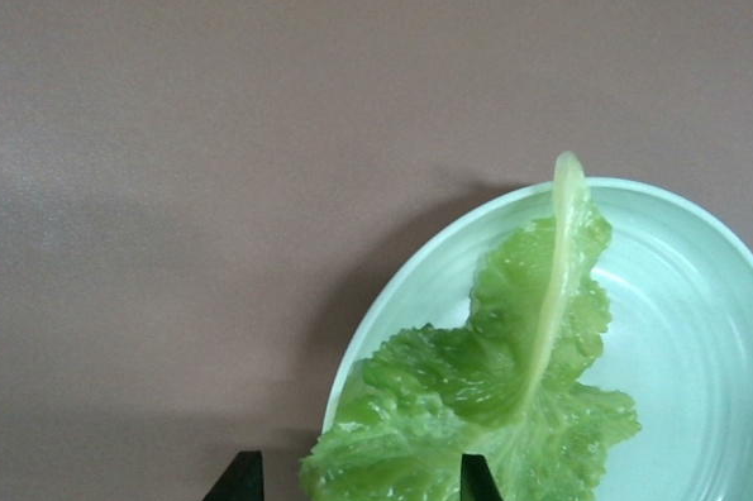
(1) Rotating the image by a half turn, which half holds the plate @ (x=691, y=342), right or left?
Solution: left
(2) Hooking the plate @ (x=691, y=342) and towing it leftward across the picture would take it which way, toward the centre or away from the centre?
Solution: toward the centre
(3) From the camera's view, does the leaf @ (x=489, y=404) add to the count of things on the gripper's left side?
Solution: no
